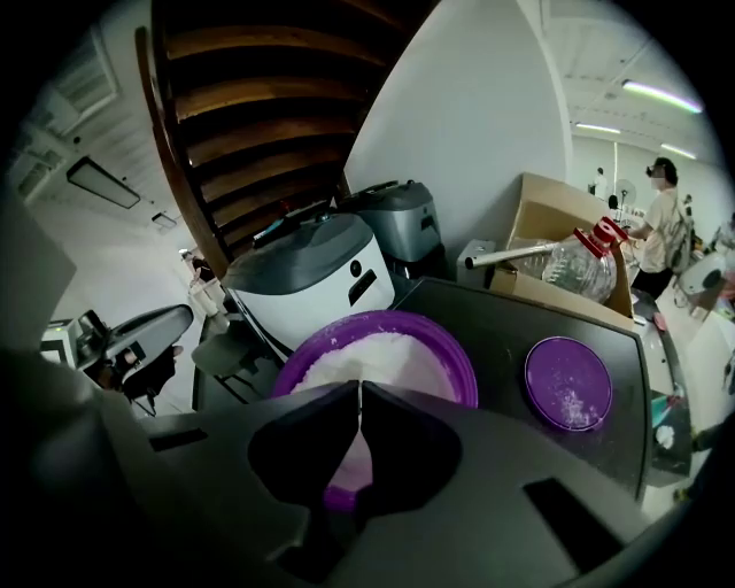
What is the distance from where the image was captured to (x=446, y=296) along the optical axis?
1.333ft

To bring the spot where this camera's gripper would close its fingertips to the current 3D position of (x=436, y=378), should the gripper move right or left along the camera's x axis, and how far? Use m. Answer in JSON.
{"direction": "right", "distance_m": 0.077}

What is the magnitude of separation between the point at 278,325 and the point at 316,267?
21.2 cm

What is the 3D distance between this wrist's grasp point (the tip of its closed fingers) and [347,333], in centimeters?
8.5

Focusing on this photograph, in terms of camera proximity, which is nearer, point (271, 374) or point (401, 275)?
point (401, 275)

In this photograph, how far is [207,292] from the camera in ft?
10.08

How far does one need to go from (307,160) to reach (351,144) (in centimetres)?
40.2

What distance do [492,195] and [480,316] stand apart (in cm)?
101.0

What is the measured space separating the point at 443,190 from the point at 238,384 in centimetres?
250.5

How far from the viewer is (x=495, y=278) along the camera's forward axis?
0.48 m

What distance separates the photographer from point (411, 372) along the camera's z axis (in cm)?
16.3

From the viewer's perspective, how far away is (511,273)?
17.21 inches

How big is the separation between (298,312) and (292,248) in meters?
0.17

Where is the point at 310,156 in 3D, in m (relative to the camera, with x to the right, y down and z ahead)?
(-0.409, -1.096, 1.086)

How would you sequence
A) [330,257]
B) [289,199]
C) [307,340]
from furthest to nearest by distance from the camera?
[289,199]
[330,257]
[307,340]

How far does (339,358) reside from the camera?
0.590 feet

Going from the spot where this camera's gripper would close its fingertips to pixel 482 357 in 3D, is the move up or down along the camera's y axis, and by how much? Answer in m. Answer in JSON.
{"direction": "down", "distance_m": 0.048}

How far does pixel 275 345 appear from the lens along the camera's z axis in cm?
56.9

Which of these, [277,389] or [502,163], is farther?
[502,163]

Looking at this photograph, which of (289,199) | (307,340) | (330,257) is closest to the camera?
(307,340)

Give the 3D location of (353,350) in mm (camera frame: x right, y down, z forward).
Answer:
(-12, 57, 186)

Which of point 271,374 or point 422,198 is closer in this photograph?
point 422,198

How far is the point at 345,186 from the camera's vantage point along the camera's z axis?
5.308 ft

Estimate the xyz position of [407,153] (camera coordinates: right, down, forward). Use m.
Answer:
(0.305, -1.027, 0.994)

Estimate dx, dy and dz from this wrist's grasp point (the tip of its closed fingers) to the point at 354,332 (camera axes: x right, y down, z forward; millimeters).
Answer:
(-4, -16, 85)

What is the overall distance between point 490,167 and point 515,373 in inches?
45.40

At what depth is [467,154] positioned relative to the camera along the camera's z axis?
771 mm
